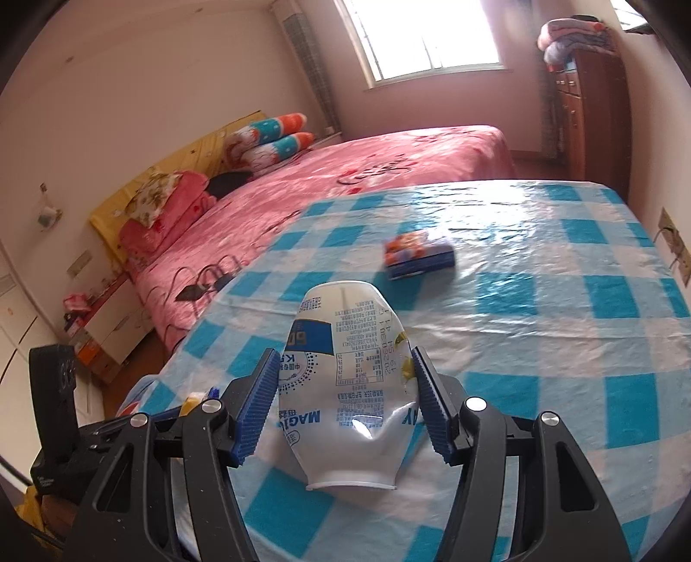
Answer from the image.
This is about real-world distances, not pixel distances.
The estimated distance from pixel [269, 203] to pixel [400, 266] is 98 centimeters.
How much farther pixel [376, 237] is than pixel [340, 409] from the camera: 26 centimeters.
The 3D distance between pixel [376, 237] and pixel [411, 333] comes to 18 centimeters.
